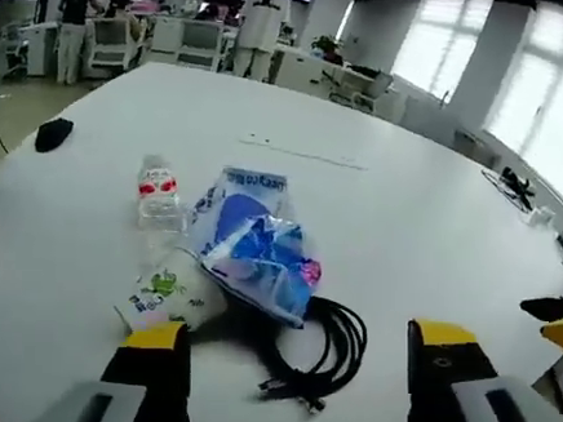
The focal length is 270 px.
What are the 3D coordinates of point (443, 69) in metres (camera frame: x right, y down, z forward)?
(2.298, -2.045, 3.007)

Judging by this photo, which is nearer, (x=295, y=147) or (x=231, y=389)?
(x=231, y=389)

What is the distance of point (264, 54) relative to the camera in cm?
250.1

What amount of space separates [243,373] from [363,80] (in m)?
3.74

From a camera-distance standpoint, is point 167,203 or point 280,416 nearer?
point 280,416

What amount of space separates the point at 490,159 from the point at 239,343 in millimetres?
2756

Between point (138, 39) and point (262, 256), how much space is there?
116.55 inches

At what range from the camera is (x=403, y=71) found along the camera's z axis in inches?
154.68

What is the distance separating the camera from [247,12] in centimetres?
216.7

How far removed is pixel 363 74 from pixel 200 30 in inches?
86.46

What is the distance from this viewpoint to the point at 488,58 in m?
2.13

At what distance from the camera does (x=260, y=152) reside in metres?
0.54

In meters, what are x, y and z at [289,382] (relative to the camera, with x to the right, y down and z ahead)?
(0.005, 0.148, 0.202)

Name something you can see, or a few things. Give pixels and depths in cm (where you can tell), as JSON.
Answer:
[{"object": "white bench", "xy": [421, 221], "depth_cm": 52.1}, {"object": "clustered blue bag", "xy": [252, 247], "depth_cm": 27.4}, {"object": "mouse", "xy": [52, 134]}, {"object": "bottle", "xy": [154, 192], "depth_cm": 27.5}, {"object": "black cable", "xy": [328, 352]}]

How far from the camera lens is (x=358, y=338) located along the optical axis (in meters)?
0.26

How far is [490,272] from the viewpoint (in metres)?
0.45

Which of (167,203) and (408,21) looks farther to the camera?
(408,21)

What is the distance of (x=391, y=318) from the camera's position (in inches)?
11.92
